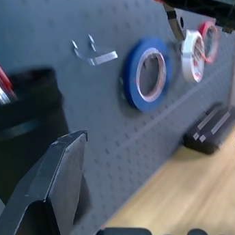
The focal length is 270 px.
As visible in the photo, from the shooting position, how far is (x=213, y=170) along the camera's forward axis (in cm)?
54.2

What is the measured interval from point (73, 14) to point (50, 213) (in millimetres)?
268

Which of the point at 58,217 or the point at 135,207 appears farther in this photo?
the point at 135,207

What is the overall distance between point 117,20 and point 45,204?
32.2 centimetres

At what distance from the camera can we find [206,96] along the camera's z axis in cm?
67.8

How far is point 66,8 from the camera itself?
0.301 m

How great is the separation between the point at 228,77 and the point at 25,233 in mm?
789

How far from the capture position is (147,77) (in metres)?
0.448

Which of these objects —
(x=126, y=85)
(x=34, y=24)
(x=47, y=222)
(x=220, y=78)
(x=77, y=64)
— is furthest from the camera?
(x=220, y=78)

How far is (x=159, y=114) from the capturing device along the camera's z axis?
20.15 inches

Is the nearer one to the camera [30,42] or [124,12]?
[30,42]

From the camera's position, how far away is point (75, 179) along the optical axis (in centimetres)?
11.2

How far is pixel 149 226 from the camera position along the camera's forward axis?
44.5 centimetres

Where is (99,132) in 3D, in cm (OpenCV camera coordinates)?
(-2.5, 2.1, 39.2)

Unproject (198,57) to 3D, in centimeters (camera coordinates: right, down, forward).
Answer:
(15.4, -11.4, 50.8)

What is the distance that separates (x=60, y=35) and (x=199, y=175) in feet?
1.269

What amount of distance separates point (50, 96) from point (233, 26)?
0.179 meters

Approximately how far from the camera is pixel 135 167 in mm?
491

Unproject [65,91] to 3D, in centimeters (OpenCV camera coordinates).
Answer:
(-6.0, -3.1, 32.8)

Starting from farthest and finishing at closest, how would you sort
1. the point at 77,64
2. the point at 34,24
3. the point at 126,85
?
the point at 126,85 > the point at 77,64 > the point at 34,24

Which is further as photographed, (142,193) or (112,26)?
(142,193)

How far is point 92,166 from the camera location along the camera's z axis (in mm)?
398

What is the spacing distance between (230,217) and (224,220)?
0.53 inches
